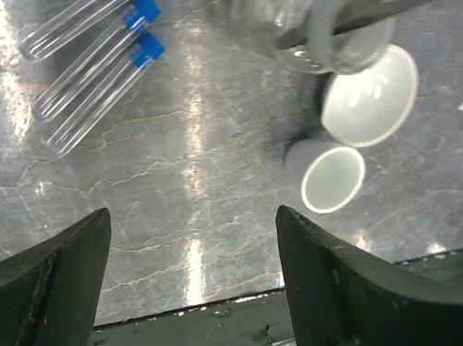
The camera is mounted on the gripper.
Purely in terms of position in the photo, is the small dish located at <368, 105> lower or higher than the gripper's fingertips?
higher
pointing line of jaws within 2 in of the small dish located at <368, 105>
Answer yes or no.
no
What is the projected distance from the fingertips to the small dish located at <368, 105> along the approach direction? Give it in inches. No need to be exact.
4 in
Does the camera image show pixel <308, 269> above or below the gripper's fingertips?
below
